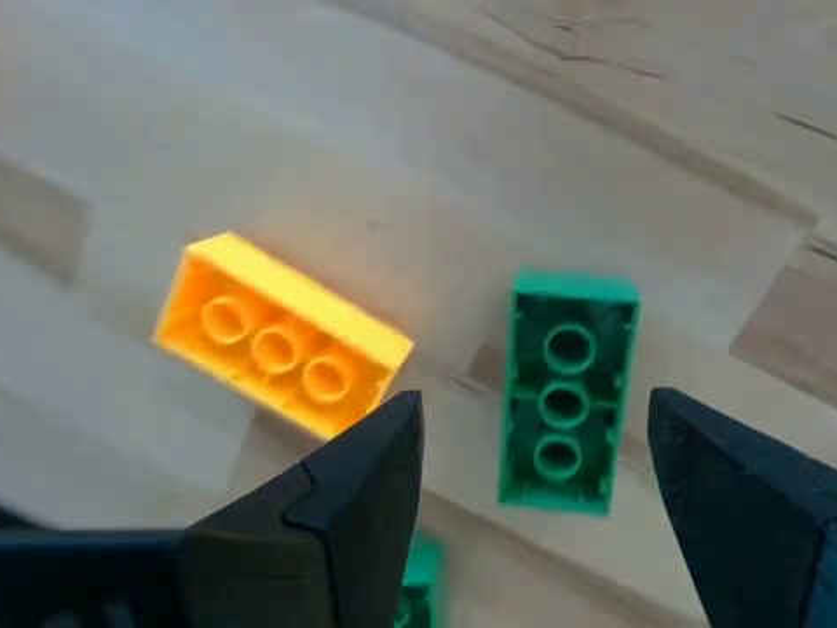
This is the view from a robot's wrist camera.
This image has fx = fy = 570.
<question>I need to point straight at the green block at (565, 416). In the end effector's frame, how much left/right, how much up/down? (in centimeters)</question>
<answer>The gripper should go 1.0 centimeters right and 2.2 centimeters down.</answer>
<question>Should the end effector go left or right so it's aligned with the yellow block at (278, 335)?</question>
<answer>Left, I think.</answer>
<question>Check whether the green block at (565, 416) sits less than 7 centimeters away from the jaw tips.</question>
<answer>Yes</answer>
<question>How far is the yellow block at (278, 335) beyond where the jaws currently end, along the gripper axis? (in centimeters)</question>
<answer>Estimated 4.9 centimeters.</answer>
